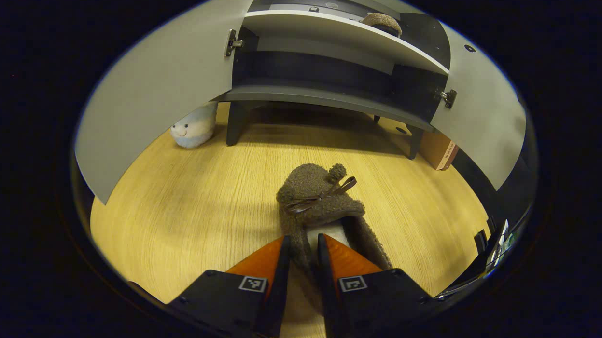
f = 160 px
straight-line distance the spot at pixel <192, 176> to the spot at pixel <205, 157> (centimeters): 5.9
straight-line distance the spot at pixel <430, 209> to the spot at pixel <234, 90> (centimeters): 47.6
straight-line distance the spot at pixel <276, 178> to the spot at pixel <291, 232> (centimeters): 13.1
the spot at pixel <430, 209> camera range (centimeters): 23.4
